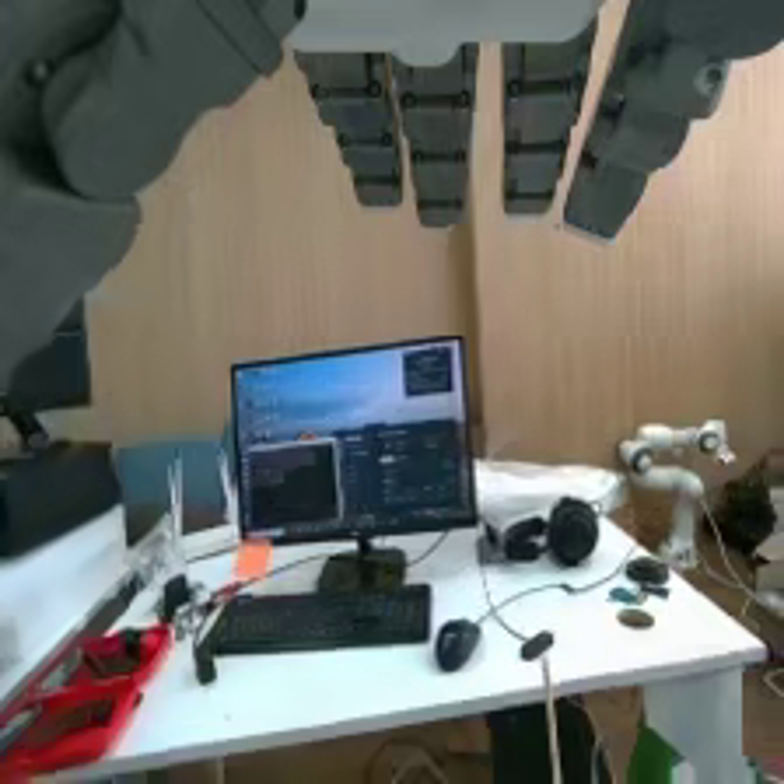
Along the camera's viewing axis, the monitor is 109 cm out.
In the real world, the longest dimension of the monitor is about 53 cm.
